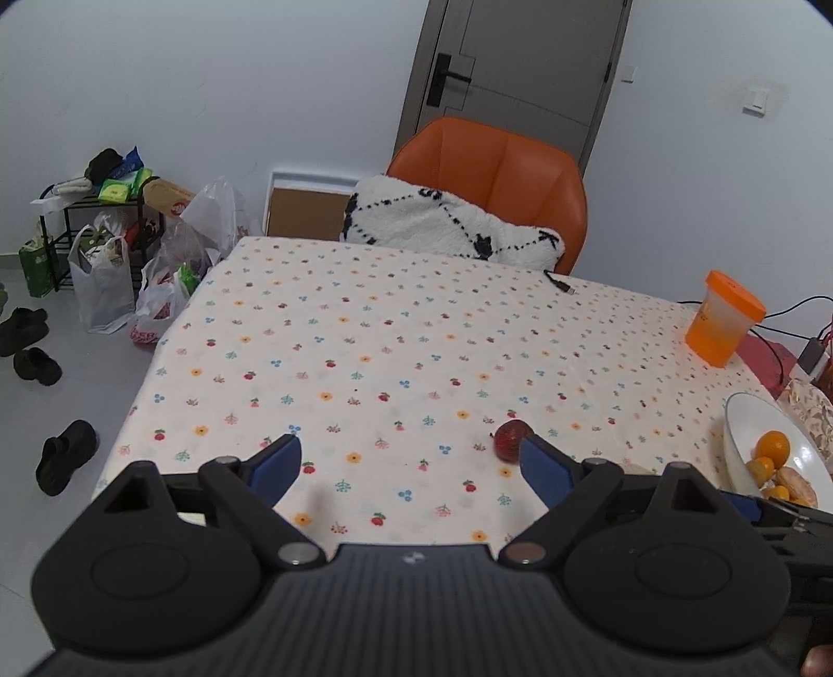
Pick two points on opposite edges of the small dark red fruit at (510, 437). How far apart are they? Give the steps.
Real size ~ 2.6 cm
Endpoints: (499, 459), (520, 420)
Size in pixels = sqrt((520 - 499)**2 + (459 - 420)**2) = 44 px
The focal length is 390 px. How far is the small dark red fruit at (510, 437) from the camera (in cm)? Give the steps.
Depth = focal length * real size / size in pixels = 390 * 2.6 / 44 = 23.0 cm
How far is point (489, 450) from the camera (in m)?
0.23
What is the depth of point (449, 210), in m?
0.76
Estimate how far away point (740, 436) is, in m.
0.27
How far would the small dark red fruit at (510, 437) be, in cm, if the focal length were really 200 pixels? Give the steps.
Depth = focal length * real size / size in pixels = 200 * 2.6 / 44 = 11.8 cm
